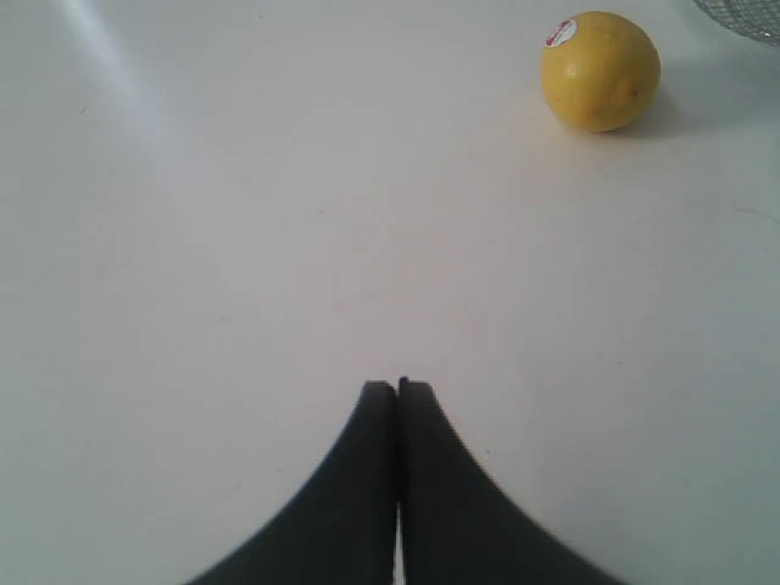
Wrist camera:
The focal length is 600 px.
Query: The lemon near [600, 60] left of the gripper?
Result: no
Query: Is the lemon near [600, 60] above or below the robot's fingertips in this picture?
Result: above
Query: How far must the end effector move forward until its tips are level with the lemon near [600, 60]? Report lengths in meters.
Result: 0.20
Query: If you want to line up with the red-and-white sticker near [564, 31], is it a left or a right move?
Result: right
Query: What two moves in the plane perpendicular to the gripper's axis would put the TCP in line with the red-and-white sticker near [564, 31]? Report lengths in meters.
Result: right 0.09 and up 0.08
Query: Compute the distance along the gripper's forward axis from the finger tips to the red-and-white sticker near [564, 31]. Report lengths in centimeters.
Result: 22
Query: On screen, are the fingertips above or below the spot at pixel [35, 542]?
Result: above
